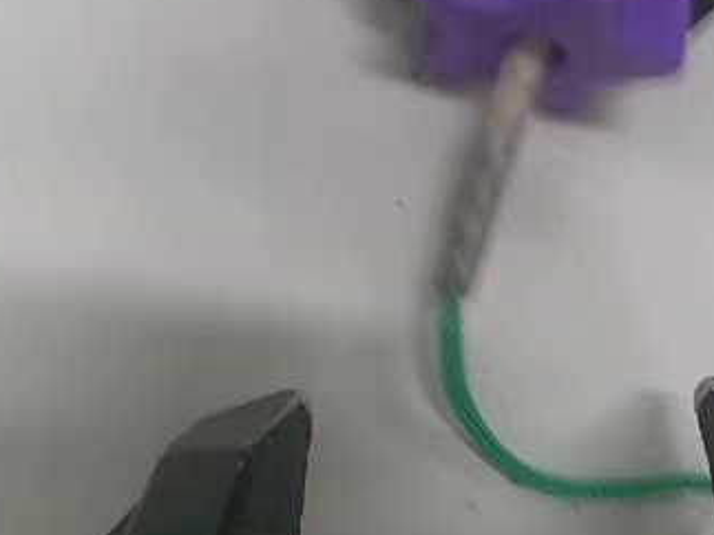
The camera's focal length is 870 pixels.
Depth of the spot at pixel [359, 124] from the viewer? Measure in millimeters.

Estimated at 120 mm.

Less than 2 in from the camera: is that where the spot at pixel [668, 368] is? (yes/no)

No.

